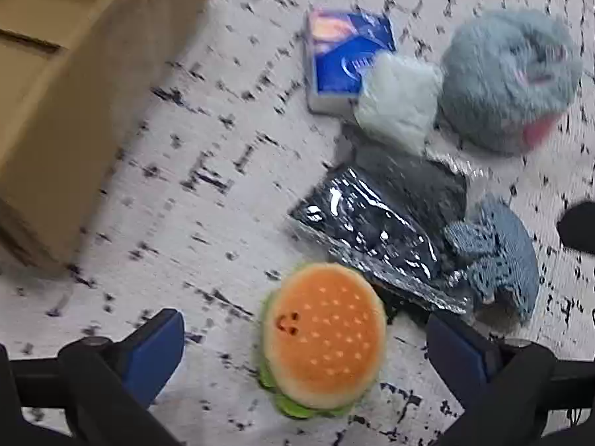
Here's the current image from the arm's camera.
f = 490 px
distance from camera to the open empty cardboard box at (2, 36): 23.8 centimeters
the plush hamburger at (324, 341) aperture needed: 4.7 centimeters
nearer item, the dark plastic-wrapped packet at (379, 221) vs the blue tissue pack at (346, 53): the dark plastic-wrapped packet
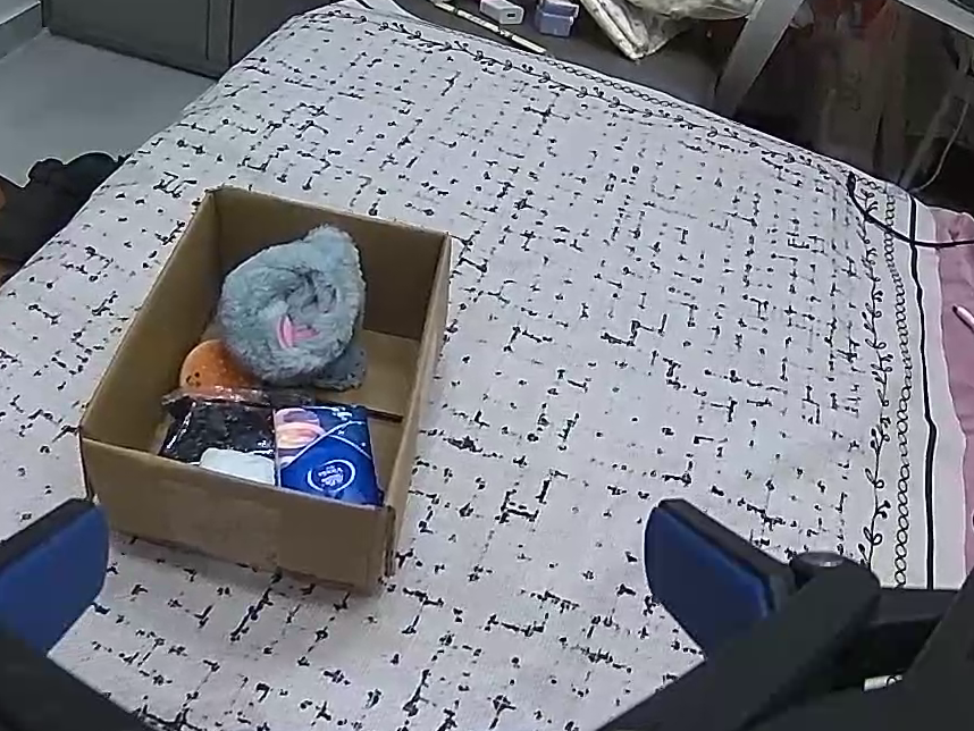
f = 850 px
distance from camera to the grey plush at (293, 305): 45.5 centimeters
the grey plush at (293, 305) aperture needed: 7.9 centimeters
